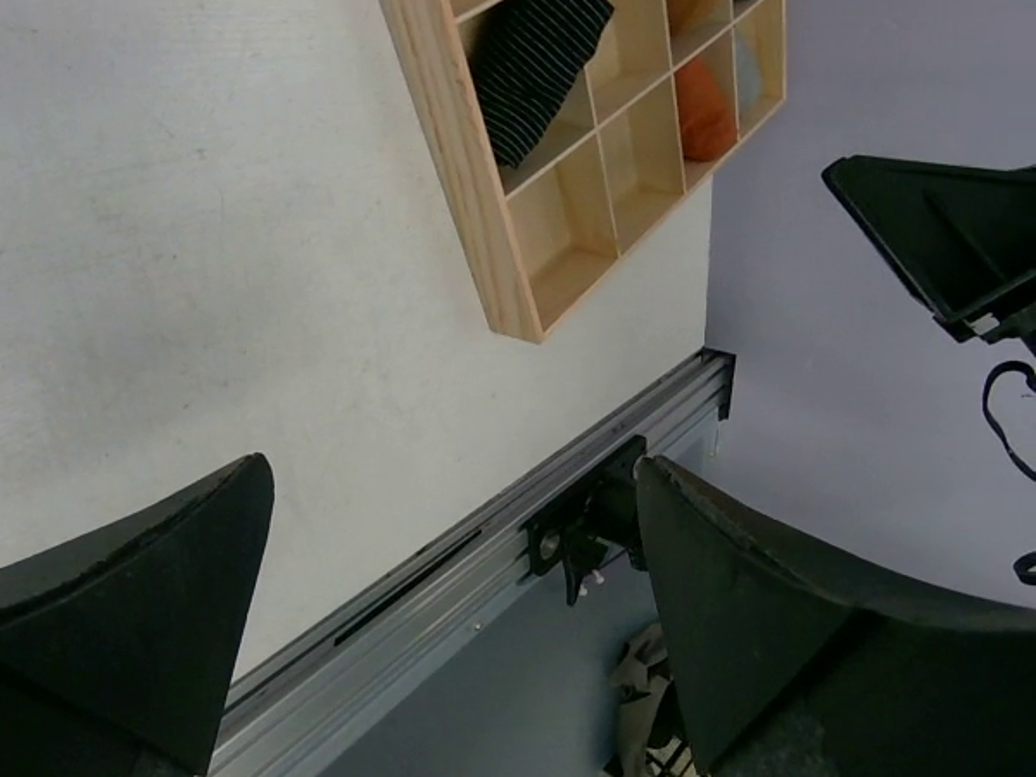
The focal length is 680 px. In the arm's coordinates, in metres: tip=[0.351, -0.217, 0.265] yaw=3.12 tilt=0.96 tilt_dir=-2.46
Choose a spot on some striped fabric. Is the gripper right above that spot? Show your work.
Striped fabric: at (543, 35)
Where the gripper would land: (76, 304)
Gap right in the picture ~ 0.260 m
Gap up in the picture ~ 0.136 m
Picture right, in the arm's axes = (cos(yaw), sin(yaw)) = (cos(3.12), sin(3.12)) = (-1.000, 0.022)
Picture up, in the arm's axes = (-sin(yaw), cos(yaw)) = (-0.022, -1.000)
Move = gap right * picture right + gap up * picture up = 0.260 * (-1.000, 0.022) + 0.136 * (-0.022, -1.000) = (-0.263, -0.130) m
Target = tip + move = (0.351, -0.217) + (-0.263, -0.130) = (0.088, -0.347) m
Length of the move = sqrt((-0.263)**2 + (-0.130)**2) = 0.293 m
Lined up (within 0.02 m)? 0.293 >= 0.02, so no
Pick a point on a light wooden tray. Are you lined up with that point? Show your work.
Light wooden tray: at (546, 225)
Where the gripper would land: (76, 304)
Gap right in the picture ~ 0.348 m
Gap up in the picture ~ 0.014 m
Picture right, in the arm's axes = (cos(yaw), sin(yaw)) = (cos(3.12), sin(3.12)) = (-1.000, 0.022)
Picture up, in the arm's axes = (-sin(yaw), cos(yaw)) = (-0.022, -1.000)
Move = gap right * picture right + gap up * picture up = 0.348 * (-1.000, 0.022) + 0.014 * (-0.022, -1.000) = (-0.348, -0.006) m
Target = tip + move = (0.351, -0.217) + (-0.348, -0.006) = (0.003, -0.223) m
Length of the move = sqrt((-0.348)**2 + (-0.006)**2) = 0.348 m
Lined up (within 0.02 m)? 0.348 >= 0.02, so no
